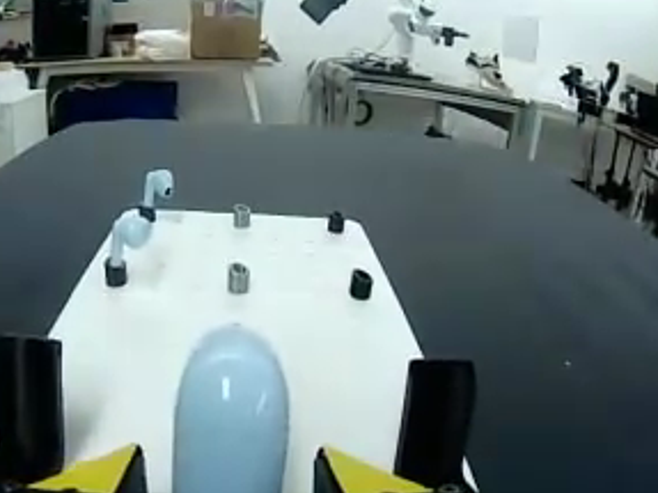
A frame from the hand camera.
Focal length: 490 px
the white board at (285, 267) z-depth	0.258 meters
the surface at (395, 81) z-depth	2.183 meters
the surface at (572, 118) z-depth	2.767 meters
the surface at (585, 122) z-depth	2.784 meters
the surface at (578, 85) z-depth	2.709 meters
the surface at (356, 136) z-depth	0.641 meters
